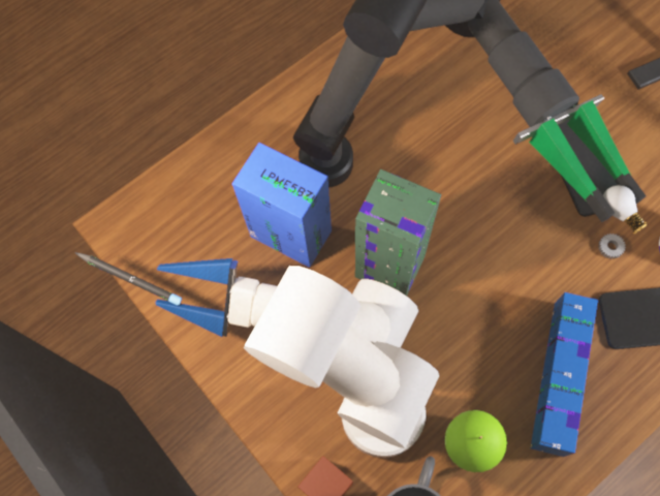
camera depth of the box at 394,230:
81.0 centimetres
the pen at 130,278 distance from lens:
88.1 centimetres
depth reading for the cube at 325,485:
87.5 centimetres
camera-to-bulb at 624,207 distance:
78.7 centimetres
deeper of the spot at 629,184 and the spot at 189,401:
The spot at 189,401
farther target (the spot at 349,487, the spot at 278,296):
The spot at 349,487
range offset the spot at 285,125 behind the spot at 563,447:
21.4 centimetres
